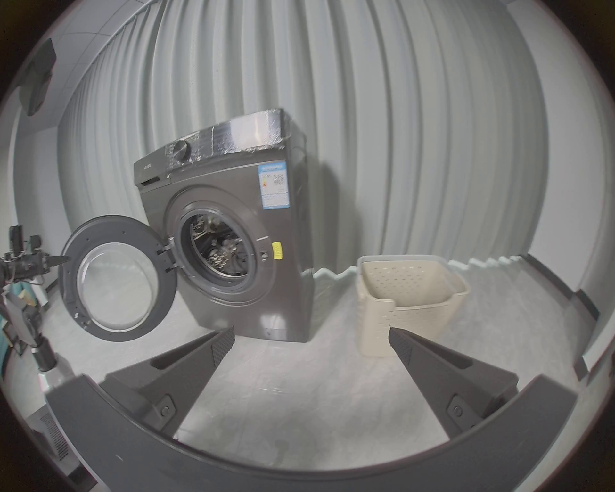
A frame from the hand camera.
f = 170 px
**For the cream perforated laundry basket @ (410,295) and the grey front-loading washing machine @ (224,212), which is farther from the camera?**
The cream perforated laundry basket.

**From the camera, how far is the spot at (232,383)? Roughly is fine.**
It's 50 cm away.

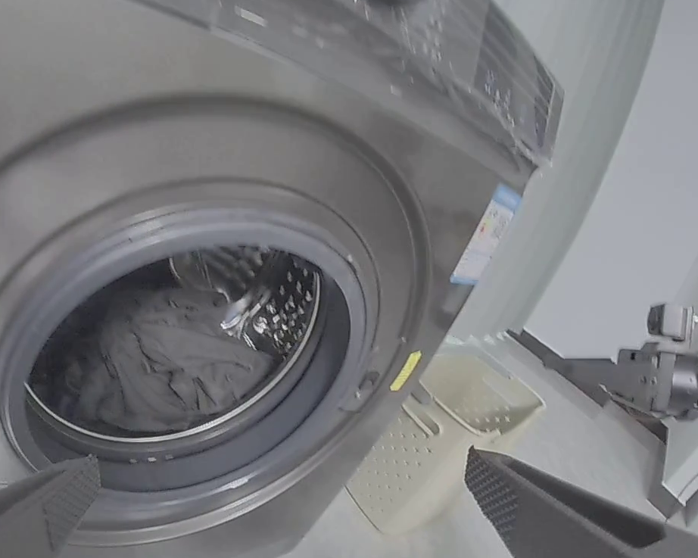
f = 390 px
**For the spot at (625,323) and the drum @ (154,365), which is farther from the camera?**
The spot at (625,323).

**From the camera, how far is the spot at (612,325)? Roughly is fine.**
It's 216 cm away.

